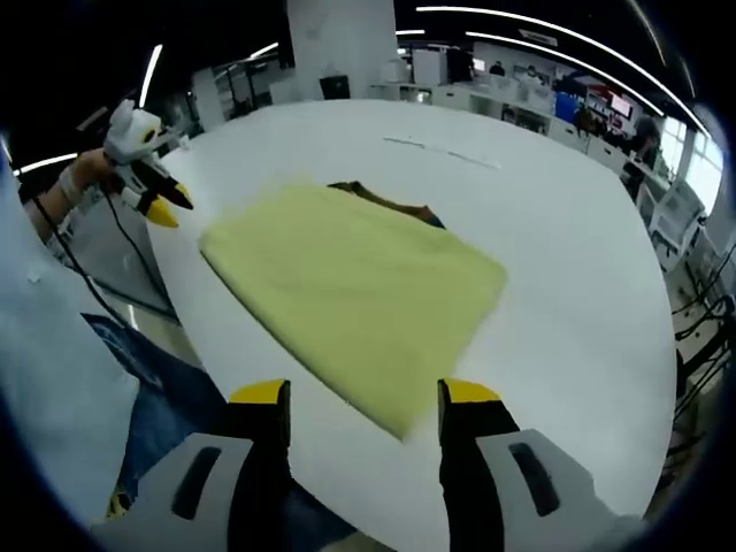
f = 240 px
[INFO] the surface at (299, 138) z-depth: 633 mm
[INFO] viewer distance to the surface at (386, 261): 261 mm
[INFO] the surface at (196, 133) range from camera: 4346 mm
